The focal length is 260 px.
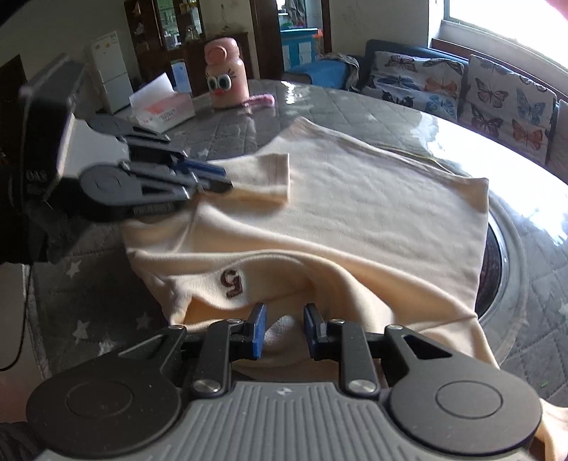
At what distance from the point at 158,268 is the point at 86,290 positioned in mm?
117

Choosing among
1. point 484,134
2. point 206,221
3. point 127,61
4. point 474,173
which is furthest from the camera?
point 127,61

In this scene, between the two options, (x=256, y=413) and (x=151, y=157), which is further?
(x=151, y=157)

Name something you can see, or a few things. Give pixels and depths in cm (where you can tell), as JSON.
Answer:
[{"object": "tissue box", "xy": [163, 110], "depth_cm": 42.1}, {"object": "glass turntable", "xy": [511, 270]}]

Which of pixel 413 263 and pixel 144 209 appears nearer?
pixel 144 209

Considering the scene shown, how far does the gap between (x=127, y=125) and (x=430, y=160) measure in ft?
1.188

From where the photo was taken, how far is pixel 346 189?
0.272 m

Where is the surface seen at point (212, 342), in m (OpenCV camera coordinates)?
(-0.023, 0.030, 0.078)

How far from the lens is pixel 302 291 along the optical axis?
16.7 cm

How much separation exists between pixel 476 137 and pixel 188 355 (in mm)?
532

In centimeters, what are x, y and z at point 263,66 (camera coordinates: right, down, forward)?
(-20.7, -184.4, 224.0)

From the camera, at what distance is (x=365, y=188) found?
272 millimetres

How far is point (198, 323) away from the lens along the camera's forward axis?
5.96 inches

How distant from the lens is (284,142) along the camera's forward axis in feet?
1.099

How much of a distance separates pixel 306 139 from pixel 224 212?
0.554 ft

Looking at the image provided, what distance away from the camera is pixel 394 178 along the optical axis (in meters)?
0.281

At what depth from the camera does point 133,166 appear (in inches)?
6.57

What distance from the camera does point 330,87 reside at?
1322 mm
